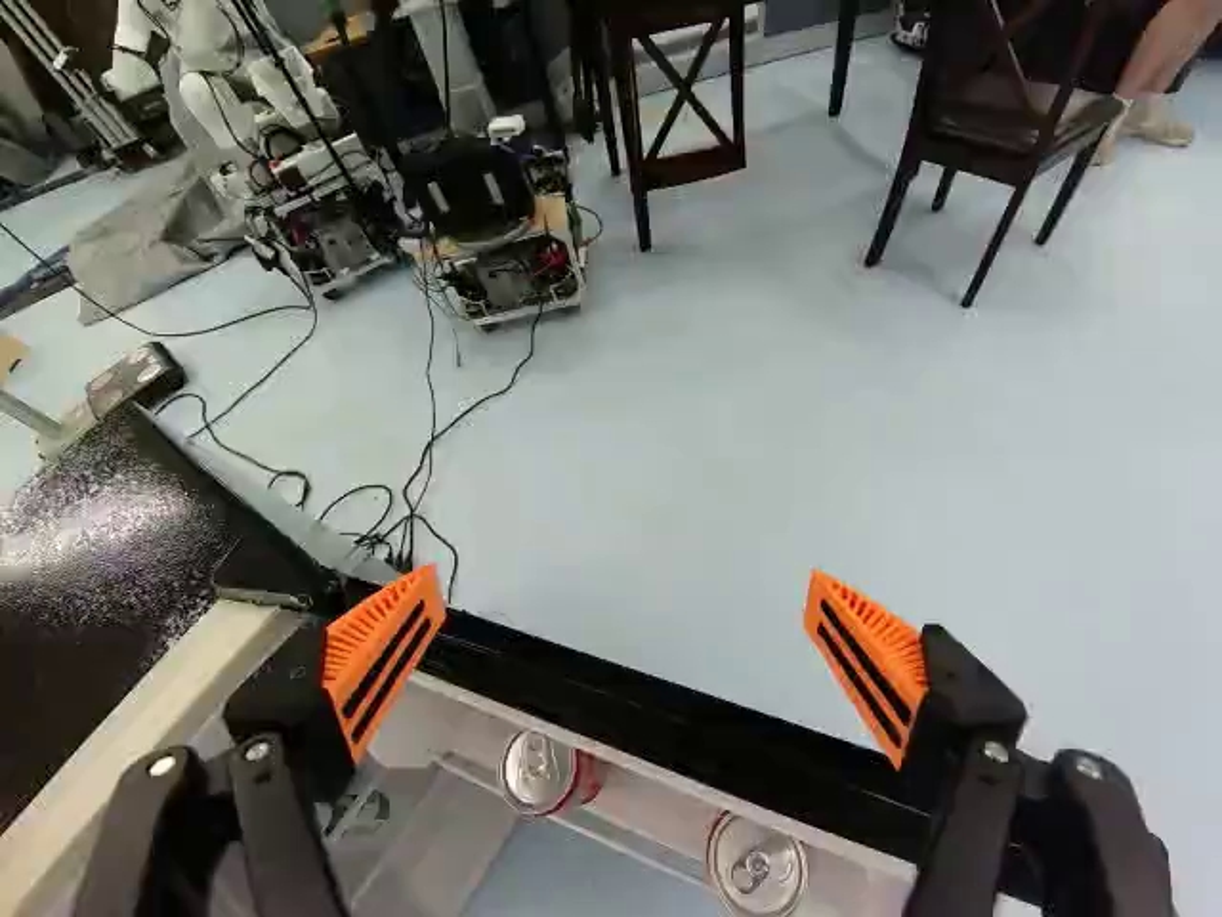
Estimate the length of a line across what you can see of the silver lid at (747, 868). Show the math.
Actual span ~ 5.4 cm
Endpoints: (707, 852), (802, 891)
Apparent span = sqrt((802 - 707)**2 + (891 - 852)**2) = 103 px
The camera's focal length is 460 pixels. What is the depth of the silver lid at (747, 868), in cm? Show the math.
Depth = focal length * actual span / apparent span = 460 * 5.4 / 103 = 24.1 cm
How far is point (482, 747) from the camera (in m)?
0.39
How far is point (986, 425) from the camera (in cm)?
117.8
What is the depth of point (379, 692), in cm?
13.3
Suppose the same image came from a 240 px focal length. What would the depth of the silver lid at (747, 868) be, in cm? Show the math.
Depth = focal length * actual span / apparent span = 240 * 5.4 / 103 = 12.6 cm
